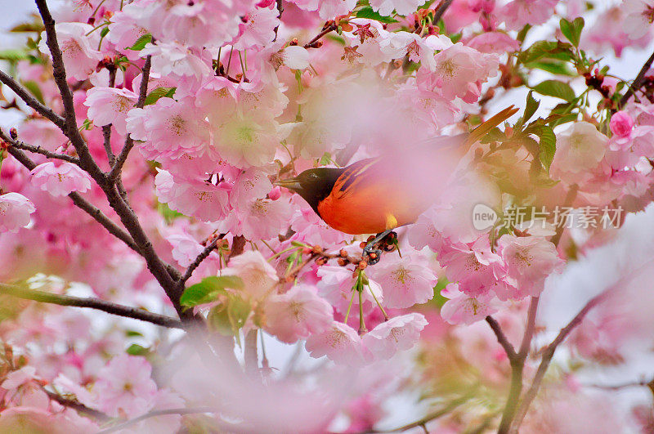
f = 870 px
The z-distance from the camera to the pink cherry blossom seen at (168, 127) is 60.0 cm.
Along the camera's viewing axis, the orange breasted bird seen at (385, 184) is 62.3 cm out.
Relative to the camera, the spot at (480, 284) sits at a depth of 64.1 cm.
